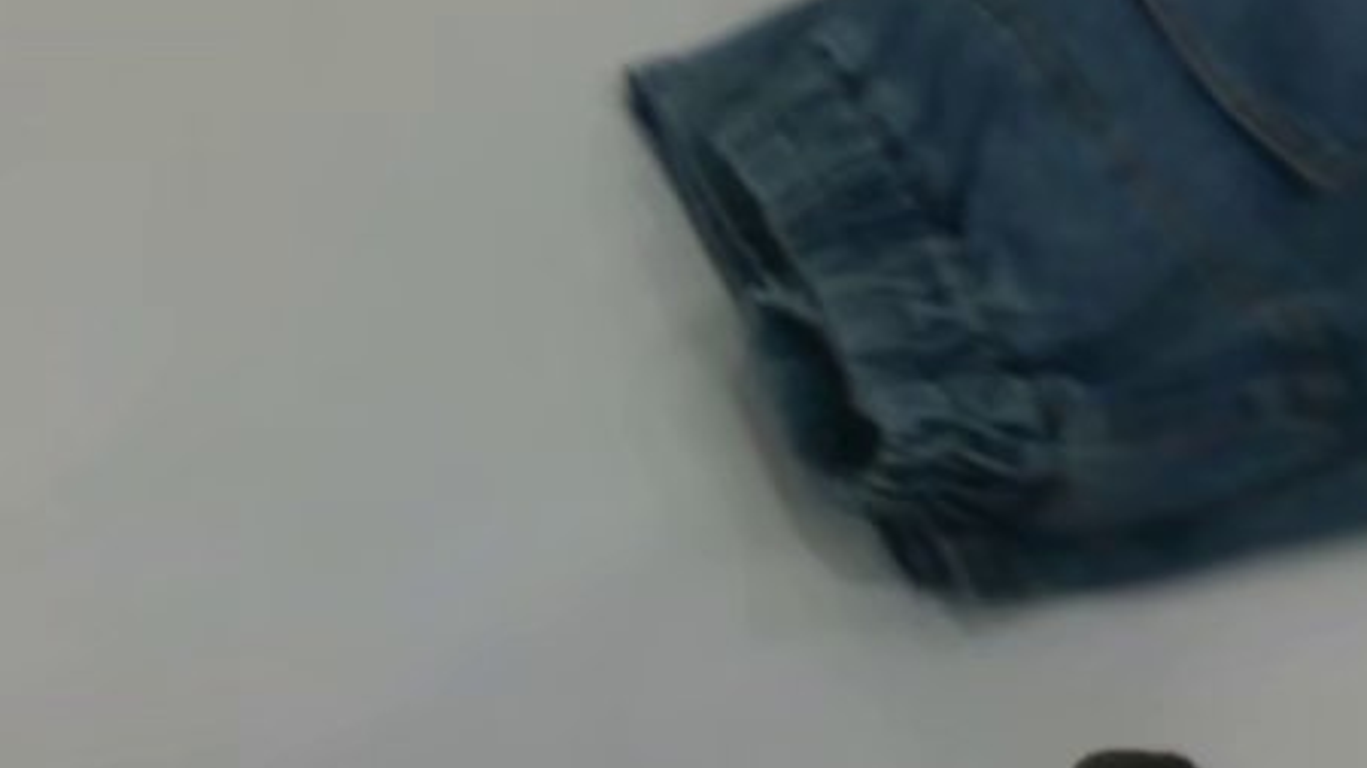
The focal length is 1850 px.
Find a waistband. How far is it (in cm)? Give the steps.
Location: (870, 302)
Edge pixels: (761, 366), (955, 266)
Size in pixels = √((955 - 761)² + (366 - 266)²) = 218 px
Real size ≈ 5.8 cm
Depth = focal length × real size / size in pixels = 1850 × 5.8 / 218 = 49.2 cm
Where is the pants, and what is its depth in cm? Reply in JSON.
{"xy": [1177, 210], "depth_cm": 51.0}
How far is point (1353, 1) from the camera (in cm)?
54.4
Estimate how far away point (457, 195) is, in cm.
54.7
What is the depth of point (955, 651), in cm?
48.3
